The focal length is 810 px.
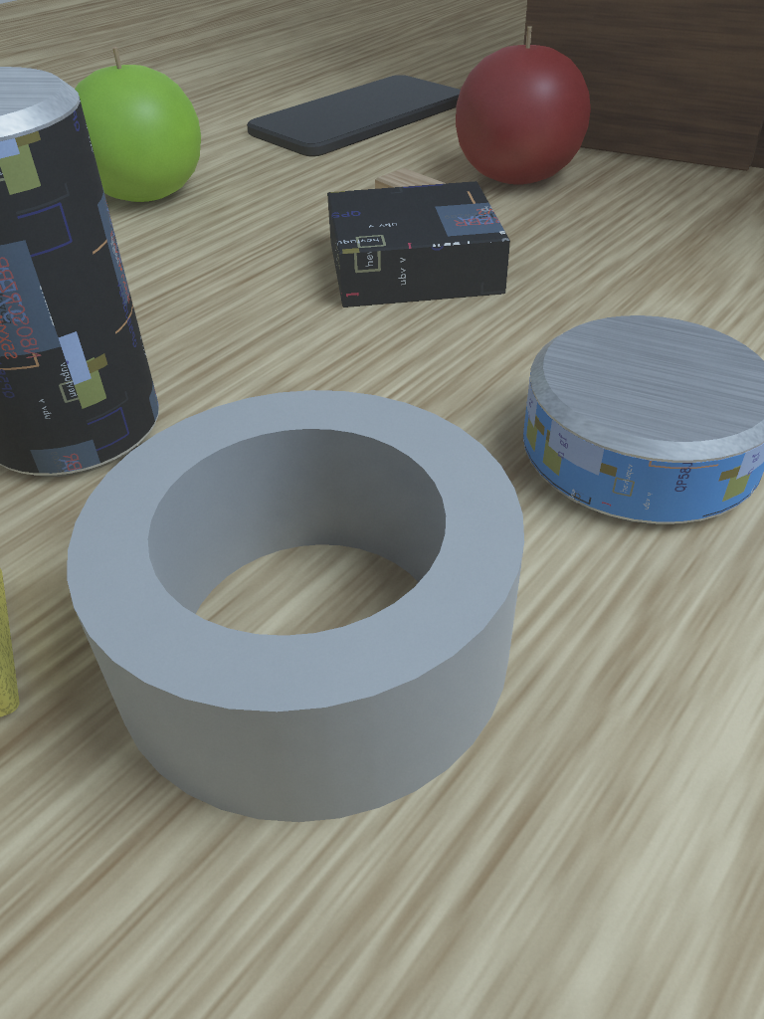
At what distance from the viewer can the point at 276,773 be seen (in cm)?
18.3

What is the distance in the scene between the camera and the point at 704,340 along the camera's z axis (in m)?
0.29

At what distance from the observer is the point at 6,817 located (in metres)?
0.20

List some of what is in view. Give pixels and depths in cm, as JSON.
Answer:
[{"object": "phone", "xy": [353, 114], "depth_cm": 56.9}]

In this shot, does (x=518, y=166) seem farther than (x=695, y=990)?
Yes

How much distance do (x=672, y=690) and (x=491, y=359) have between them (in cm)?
17.3

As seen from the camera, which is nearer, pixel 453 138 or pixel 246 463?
pixel 246 463

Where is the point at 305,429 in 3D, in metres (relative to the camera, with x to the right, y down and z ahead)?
(-0.022, -0.023, 0.236)

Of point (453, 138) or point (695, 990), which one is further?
point (453, 138)

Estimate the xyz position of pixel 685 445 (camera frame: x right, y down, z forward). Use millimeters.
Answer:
(93, -20, 248)

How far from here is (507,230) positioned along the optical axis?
17.44 inches

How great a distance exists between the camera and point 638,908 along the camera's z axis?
0.18 m

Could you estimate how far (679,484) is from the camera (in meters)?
0.25

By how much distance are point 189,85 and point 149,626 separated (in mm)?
616

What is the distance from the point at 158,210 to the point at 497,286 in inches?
8.58

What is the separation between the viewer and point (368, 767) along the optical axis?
0.611 feet

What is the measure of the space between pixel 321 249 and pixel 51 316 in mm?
207

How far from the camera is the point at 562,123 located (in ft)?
1.46
